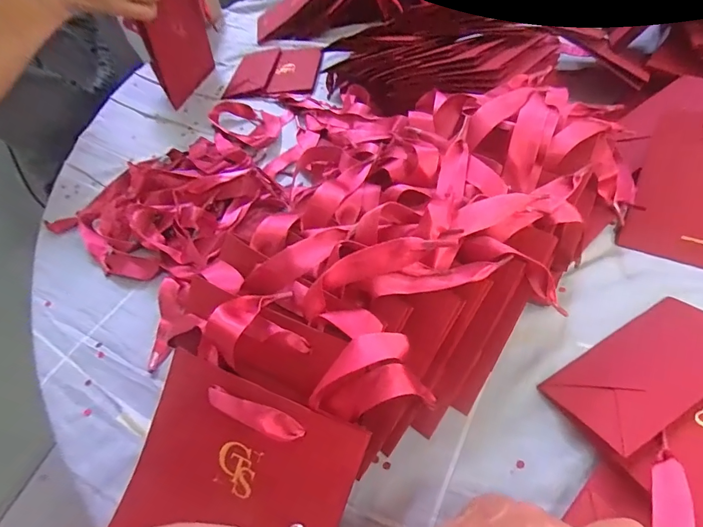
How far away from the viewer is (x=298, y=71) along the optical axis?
666 millimetres

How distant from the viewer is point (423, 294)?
0.813 feet

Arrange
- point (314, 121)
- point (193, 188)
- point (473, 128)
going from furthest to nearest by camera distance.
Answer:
1. point (314, 121)
2. point (193, 188)
3. point (473, 128)

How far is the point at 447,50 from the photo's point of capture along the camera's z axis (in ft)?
1.45

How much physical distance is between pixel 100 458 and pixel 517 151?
372mm

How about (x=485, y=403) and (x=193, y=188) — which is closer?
(x=485, y=403)

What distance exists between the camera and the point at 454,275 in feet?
0.82

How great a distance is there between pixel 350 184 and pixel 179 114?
0.45m

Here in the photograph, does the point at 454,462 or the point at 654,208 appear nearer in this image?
the point at 454,462

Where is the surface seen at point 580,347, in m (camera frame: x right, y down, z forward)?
(0.176, 0.064, 0.293)

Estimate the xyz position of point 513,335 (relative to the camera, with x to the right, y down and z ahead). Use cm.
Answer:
(12.8, 5.6, 30.4)

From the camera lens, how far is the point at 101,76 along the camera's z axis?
79.9 centimetres

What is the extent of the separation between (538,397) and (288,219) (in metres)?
0.22

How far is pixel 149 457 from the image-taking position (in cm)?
27.7

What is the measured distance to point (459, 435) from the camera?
0.27 meters

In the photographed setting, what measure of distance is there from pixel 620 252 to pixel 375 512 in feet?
0.96

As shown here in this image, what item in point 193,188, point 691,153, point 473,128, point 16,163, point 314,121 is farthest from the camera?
point 16,163

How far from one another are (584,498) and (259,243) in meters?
0.26

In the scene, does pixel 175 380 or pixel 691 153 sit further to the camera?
pixel 691 153

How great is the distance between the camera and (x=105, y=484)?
29.8 centimetres

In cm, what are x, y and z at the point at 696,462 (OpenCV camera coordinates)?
(20.1, 11.6, 21.5)

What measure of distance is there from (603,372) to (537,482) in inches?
3.52

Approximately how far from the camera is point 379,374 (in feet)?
0.75
